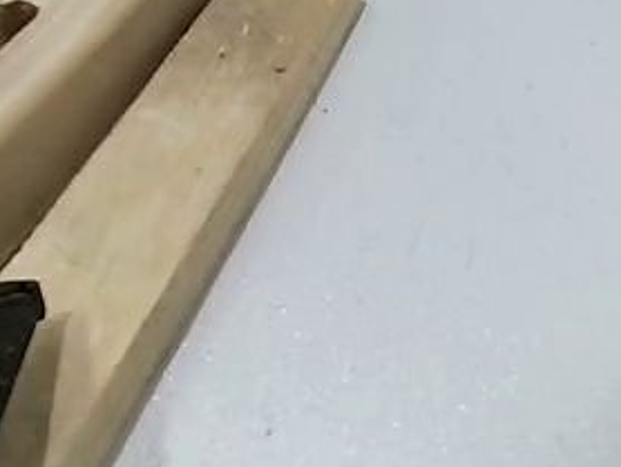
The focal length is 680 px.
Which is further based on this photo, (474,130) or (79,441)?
(474,130)

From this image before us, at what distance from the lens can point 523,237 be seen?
0.371 feet

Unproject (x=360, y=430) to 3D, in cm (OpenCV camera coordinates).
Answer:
(0.8, 2.9, 10.0)

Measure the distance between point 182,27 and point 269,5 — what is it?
1.8 centimetres

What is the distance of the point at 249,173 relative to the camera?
4.74 inches

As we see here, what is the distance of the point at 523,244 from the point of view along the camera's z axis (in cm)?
11.2

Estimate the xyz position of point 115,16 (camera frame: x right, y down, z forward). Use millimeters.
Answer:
(-34, -38, 125)

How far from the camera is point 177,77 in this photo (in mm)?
131

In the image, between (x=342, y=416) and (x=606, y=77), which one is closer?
(x=342, y=416)

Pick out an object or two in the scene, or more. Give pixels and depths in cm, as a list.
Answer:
- short crossbar [186, 202]: 11.3 cm

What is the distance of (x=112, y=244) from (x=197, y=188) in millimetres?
16

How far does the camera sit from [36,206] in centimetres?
11.8

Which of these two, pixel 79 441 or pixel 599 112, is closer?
pixel 79 441

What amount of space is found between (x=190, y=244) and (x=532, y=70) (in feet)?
0.250

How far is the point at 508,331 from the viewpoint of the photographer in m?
0.105

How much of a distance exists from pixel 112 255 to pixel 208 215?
0.63 inches

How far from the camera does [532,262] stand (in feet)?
0.361

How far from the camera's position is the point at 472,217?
11.7 centimetres
